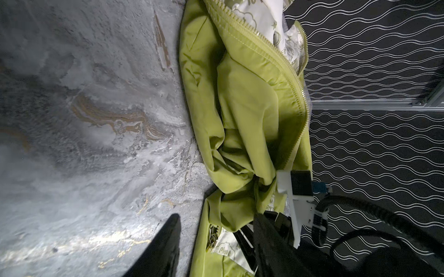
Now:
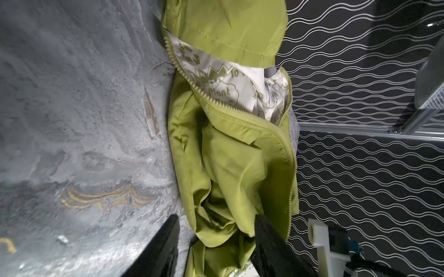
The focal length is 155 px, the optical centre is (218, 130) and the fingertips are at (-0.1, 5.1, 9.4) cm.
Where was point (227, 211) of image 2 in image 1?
[244, 156]
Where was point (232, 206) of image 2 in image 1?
[251, 147]
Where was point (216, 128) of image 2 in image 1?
[234, 59]
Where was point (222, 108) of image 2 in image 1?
[244, 28]
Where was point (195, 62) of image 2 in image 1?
out of view
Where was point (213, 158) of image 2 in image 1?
[231, 93]
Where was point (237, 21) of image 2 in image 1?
out of view
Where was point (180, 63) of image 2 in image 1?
out of view
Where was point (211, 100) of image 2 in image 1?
[233, 16]
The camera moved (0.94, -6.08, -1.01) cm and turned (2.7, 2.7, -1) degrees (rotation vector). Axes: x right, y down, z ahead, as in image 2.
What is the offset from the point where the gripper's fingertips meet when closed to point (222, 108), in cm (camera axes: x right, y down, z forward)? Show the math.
In image 1: (244, 28)
Lens distortion: small
Corrected for the turn = (244, 28) rotated by (-2.7, -2.7, 1) degrees = (238, 39)
Parallax in y = 39 - 108 = -69 px
Pixels from centre = 39 - 130 = -91 px
Depth = (focal length * move down - pixels from centre * move ahead) / parallax = (155 * (-6.08) - (-91) * (-1.01)) / (-69) = (-942.4 - 91.91) / (-69) = -1034.31 / (-69) = 15.0 cm
Right of the camera = (x - centre x) * depth / focal length = (222 - 218) * 15.0 / 155 = 0.4 cm
Down from the camera = (y - centre y) * depth / focal length = (108 - 130) * 15.0 / 155 = -2.1 cm
Offset = (right, down, depth) - fingertips = (0.4, -2.1, 15.0) - (-0.1, 5.1, 9.4) = (0.5, -7.2, 5.6) cm
If I closed now, would that point be between the fingertips? no
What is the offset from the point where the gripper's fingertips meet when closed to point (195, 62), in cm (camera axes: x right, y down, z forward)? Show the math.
In image 1: out of view, so can't triangulate
Estimated depth ≈ 18.0 cm
Right of the camera ≈ -2.7 cm
Down from the camera ≈ -7.4 cm
Offset = (right, down, depth) - fingertips = (-2.7, -7.4, 18.0) - (-0.1, 5.1, 9.4) = (-2.6, -12.5, 8.6) cm
If I closed now, would that point be between the fingertips? no
